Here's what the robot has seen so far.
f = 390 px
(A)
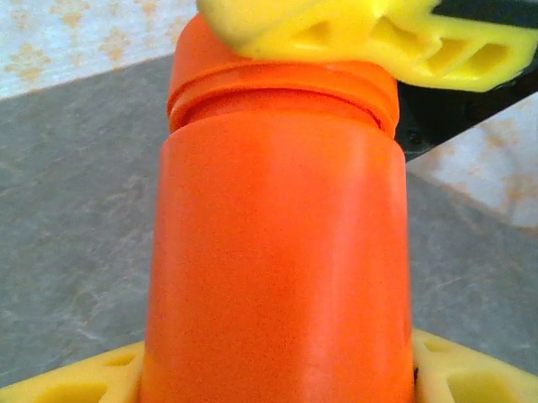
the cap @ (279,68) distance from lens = 62 mm
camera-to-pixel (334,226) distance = 60 mm
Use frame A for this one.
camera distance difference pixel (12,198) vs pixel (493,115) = 275 mm
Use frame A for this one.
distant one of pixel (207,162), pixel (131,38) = Pixel (131,38)
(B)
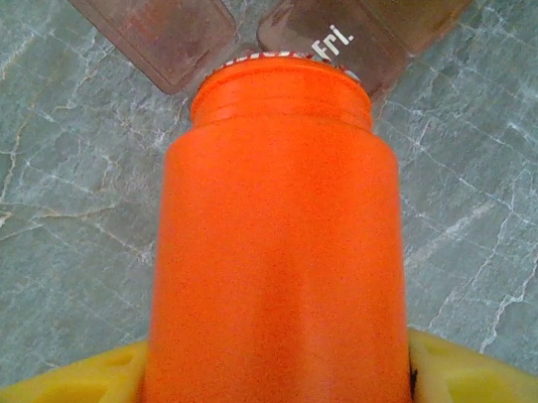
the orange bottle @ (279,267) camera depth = 64 mm
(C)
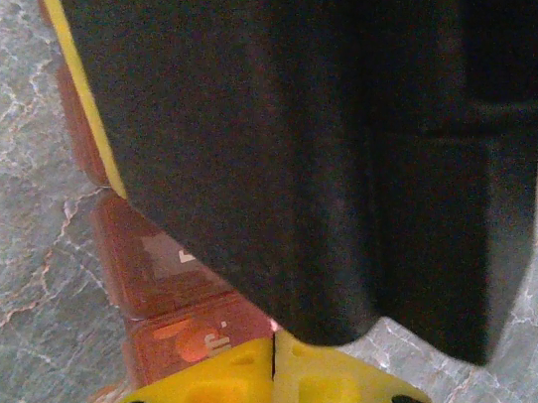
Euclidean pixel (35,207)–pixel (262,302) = 78 mm
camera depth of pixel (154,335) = 97 mm
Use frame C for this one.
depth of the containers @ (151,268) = 86 mm
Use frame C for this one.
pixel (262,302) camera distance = 40 mm
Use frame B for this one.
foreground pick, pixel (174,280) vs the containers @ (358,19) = Pixel (174,280)
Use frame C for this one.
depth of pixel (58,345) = 96 mm
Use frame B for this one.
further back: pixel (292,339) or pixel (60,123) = Pixel (60,123)
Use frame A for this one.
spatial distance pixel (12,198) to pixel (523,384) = 442 mm
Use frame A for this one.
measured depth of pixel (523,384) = 62 mm
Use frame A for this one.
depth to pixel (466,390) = 67 mm
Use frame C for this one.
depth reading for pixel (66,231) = 97 mm
